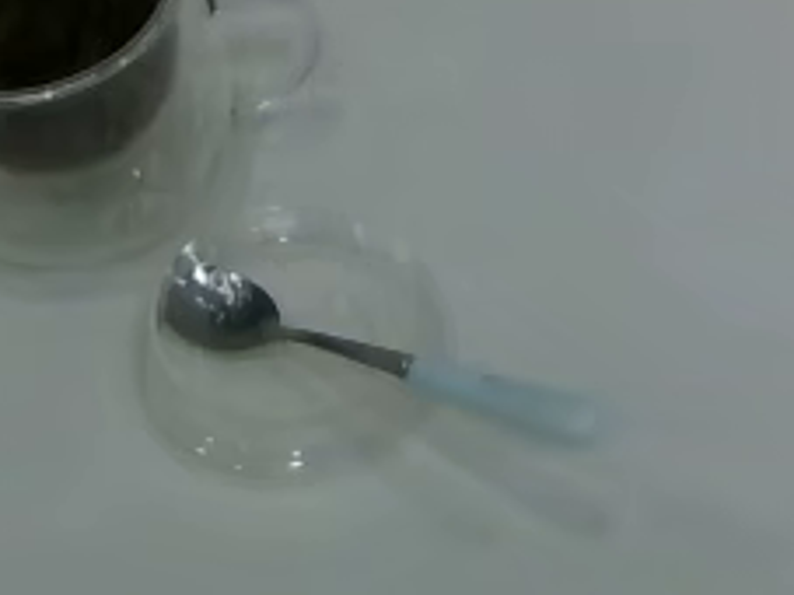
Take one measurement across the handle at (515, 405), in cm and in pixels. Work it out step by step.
Actual span ≈ 5.3 cm
Edge pixels: (406, 378), (599, 426)
Span in pixels = √((599 - 406)² + (426 - 378)²) = 199 px
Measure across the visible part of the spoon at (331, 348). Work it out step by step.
Actual span ≈ 12.5 cm
Edge pixels: (169, 287), (582, 443)
Span in pixels = √((582 - 169)² + (443 - 287)²) = 441 px
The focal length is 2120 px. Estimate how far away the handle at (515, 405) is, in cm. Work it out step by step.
Distance = focal length × actual span / span in pixels = 2120 × 5.3 / 199 = 56.5 cm
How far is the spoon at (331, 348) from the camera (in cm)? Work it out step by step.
Distance = focal length × actual span / span in pixels = 2120 × 12.5 / 441 = 60.1 cm
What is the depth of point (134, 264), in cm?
60.6
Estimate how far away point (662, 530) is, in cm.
54.1
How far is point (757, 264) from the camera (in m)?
0.581
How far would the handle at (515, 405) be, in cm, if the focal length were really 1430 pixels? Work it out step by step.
Distance = focal length × actual span / span in pixels = 1430 × 5.3 / 199 = 38.1 cm
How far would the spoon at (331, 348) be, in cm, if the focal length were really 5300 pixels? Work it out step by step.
Distance = focal length × actual span / span in pixels = 5300 × 12.5 / 441 = 150.2 cm
